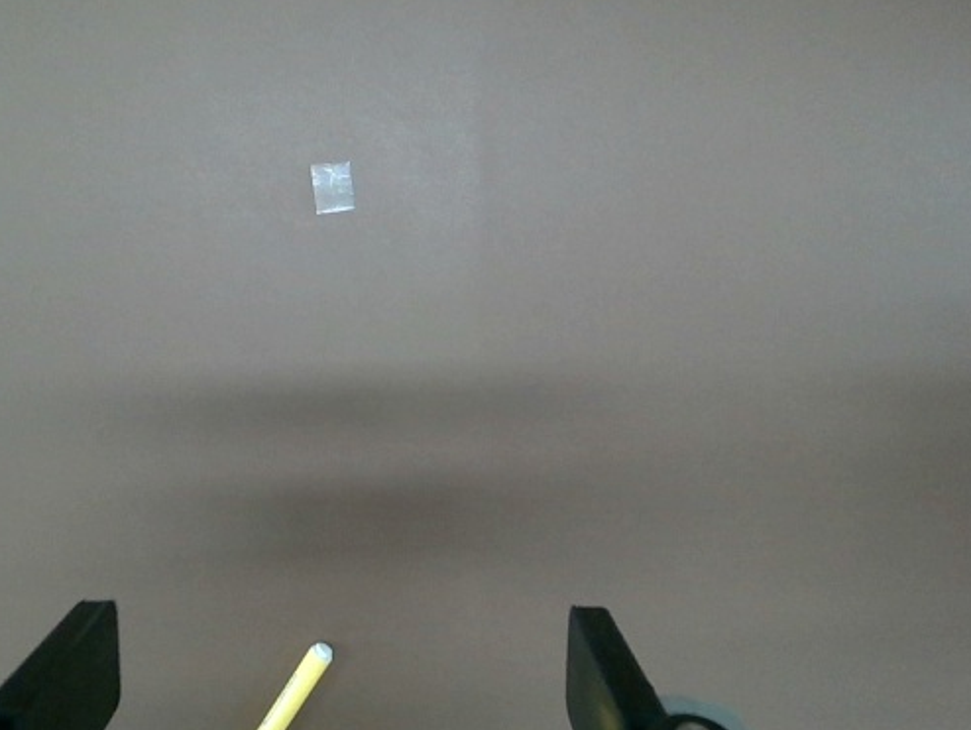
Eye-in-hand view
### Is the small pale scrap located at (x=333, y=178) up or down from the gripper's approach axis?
up

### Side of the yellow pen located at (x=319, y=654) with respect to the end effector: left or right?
left

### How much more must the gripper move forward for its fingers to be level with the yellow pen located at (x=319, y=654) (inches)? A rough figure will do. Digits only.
12

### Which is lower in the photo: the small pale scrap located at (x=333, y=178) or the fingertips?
the fingertips

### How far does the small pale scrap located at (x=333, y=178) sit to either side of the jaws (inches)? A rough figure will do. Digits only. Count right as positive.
-1

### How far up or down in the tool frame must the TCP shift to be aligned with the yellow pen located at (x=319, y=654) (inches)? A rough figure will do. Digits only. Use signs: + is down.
7

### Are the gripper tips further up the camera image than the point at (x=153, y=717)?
yes

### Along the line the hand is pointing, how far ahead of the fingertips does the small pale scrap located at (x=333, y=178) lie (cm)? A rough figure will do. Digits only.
32

